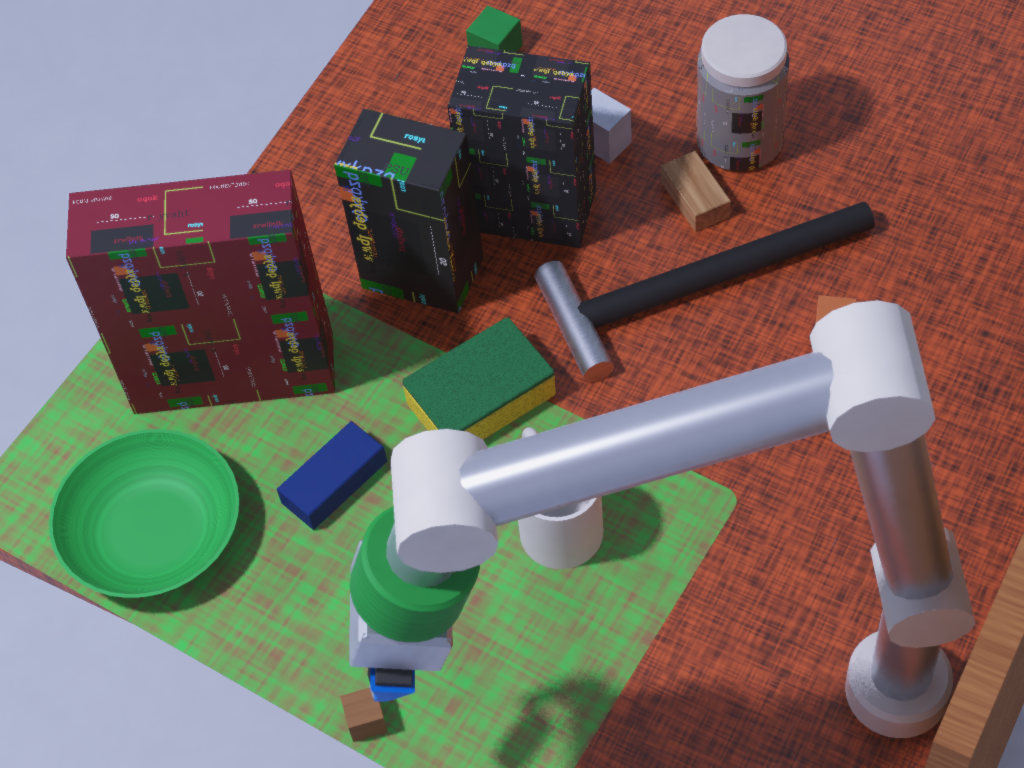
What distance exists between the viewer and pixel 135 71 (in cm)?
297.2

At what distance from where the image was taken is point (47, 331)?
2.723 m

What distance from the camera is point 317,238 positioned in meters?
1.709

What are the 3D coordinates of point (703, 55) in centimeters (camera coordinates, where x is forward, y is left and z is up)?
(162.9, -15.9, 27.3)

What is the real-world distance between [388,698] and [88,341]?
1549mm

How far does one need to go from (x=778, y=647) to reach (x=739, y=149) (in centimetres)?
45.3

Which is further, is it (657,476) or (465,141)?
(465,141)

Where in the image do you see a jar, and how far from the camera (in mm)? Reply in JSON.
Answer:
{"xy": [742, 92], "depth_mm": 1626}

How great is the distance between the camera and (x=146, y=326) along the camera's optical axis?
151.9 centimetres

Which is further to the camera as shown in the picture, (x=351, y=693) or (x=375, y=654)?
(x=351, y=693)

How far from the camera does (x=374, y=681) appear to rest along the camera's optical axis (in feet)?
4.094

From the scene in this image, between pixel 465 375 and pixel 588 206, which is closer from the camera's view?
pixel 465 375

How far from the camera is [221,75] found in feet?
9.699

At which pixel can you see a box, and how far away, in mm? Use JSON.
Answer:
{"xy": [203, 290], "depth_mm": 1486}

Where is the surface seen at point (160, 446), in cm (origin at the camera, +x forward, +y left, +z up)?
(157.8, 28.3, -5.0)

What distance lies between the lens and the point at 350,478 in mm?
1549

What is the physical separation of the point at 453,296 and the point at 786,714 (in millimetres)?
447

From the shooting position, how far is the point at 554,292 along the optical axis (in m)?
1.631

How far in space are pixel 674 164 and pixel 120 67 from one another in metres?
1.506
